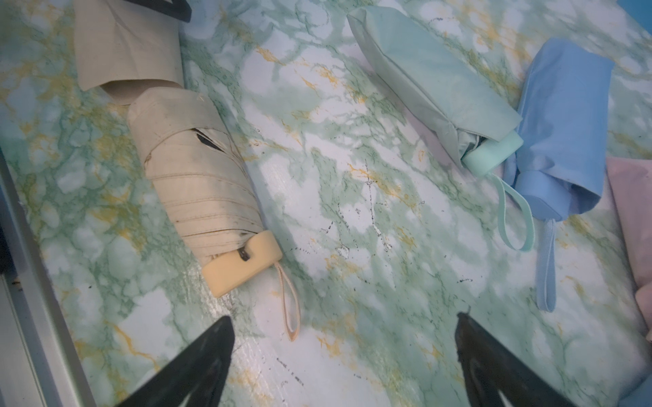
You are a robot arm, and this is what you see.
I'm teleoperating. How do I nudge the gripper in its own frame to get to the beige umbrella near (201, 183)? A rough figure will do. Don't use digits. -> Left ten centimetres, then up three centimetres, then forward eight centimetres.
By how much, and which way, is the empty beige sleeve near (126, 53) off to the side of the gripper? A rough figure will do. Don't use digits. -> Left eighteen centimetres.
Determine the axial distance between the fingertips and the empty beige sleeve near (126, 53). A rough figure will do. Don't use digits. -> Sixteen centimetres.
